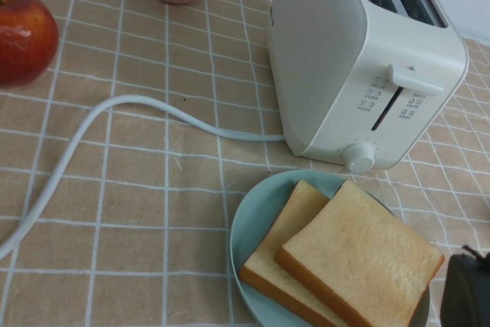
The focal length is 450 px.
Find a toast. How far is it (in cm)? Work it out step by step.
Location: (362, 260)
Endpoints: (314, 218), (415, 307)
Size in pixels = √((415 - 314)² + (307 - 218)²) = 135 px
Real size ≈ 10.4 cm
Distance = focal length · real size / size in pixels = 450 · 10.4 / 135 = 34.7 cm
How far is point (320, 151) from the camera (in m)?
0.434
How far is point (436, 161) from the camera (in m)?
0.561
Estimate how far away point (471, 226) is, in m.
0.512
